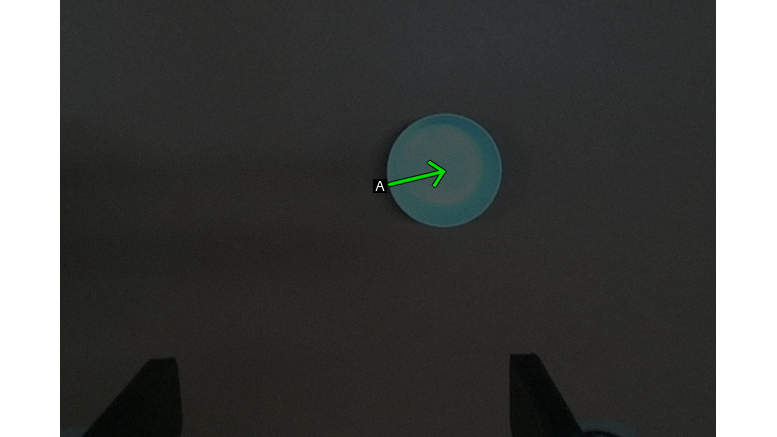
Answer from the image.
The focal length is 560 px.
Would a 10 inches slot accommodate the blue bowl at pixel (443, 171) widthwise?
yes
